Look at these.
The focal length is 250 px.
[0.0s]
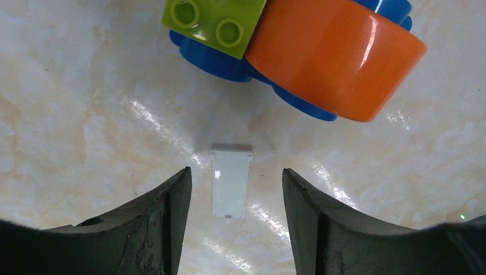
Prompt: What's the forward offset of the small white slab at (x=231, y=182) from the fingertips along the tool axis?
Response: 0.9 cm.

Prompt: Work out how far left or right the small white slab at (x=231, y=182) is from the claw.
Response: 0.4 cm left.

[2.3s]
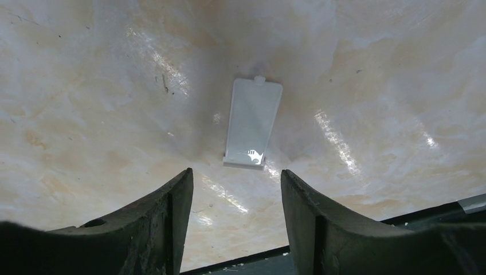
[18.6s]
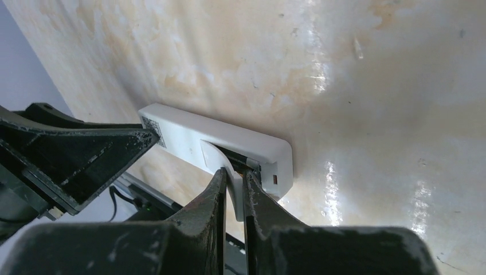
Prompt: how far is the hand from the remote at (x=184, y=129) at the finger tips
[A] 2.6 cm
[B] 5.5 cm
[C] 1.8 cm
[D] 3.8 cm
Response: B

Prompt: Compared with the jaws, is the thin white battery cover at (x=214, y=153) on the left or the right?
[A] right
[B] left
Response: B

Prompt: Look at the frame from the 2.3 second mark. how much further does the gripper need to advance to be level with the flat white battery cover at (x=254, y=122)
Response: 1.4 cm.

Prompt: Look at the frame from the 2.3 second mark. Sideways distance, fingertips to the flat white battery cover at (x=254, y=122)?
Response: 1.0 cm right.

